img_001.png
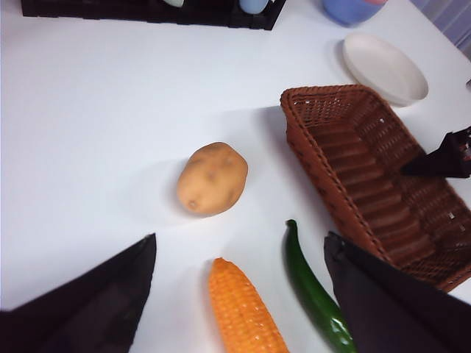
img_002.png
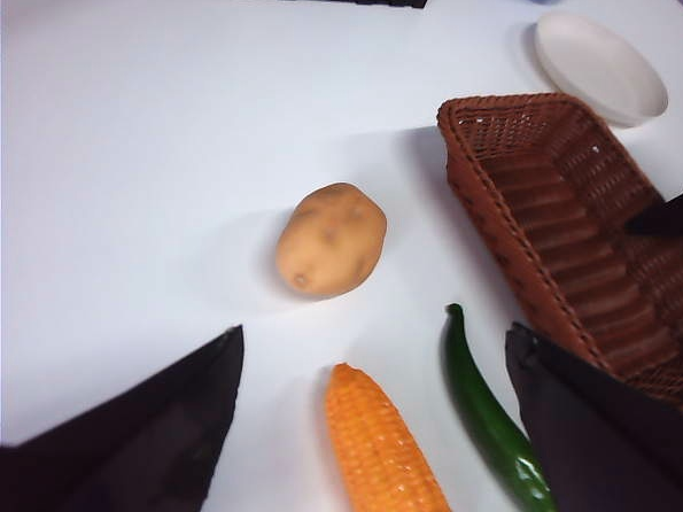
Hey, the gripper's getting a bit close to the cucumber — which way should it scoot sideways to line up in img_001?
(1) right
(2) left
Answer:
(1)
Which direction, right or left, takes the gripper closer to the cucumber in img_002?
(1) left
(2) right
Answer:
(2)
